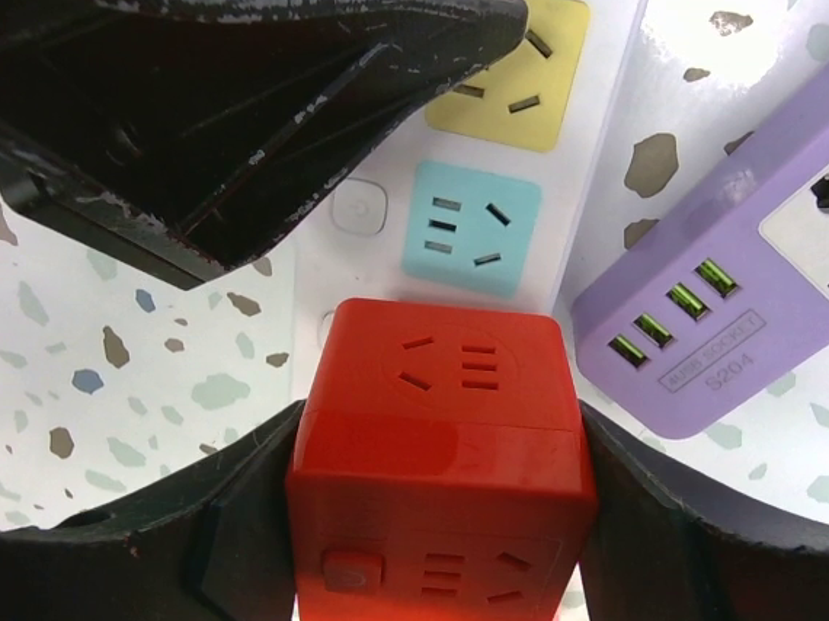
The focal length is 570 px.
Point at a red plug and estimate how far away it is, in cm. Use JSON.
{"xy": [441, 409], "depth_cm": 11.9}
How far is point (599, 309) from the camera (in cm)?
17.2
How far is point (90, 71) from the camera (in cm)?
7.5
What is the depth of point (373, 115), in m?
0.12
